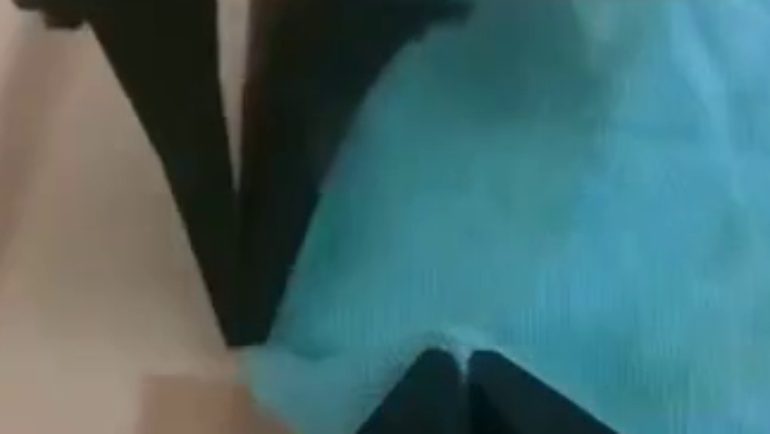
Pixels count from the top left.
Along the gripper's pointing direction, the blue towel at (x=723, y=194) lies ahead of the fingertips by 8.3 cm.
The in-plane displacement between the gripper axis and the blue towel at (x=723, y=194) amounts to 7.1 cm right and 0.1 cm up.
